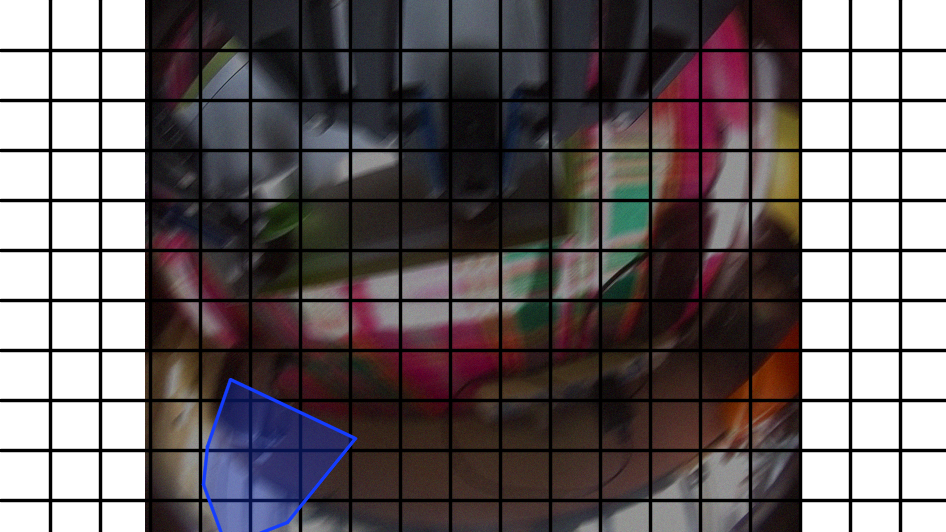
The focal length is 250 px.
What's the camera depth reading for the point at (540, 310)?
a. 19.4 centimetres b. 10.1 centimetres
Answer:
a
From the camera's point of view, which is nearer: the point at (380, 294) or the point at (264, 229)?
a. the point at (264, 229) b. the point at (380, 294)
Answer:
a
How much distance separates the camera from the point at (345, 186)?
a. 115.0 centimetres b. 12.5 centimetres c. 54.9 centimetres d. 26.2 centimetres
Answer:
b
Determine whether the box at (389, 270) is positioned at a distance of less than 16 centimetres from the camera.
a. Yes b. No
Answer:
a
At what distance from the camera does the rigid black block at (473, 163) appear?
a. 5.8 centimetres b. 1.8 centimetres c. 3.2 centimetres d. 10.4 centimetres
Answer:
d
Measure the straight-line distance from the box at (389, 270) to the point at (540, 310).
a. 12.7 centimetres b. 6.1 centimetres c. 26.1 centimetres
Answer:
a
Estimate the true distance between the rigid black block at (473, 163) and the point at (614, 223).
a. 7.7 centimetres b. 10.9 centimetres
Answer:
b
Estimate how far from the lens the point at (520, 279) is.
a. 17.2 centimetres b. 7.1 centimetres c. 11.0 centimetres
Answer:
a
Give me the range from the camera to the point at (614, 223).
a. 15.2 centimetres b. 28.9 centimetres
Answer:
a
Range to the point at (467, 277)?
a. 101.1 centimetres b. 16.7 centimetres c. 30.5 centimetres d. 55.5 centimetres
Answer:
b
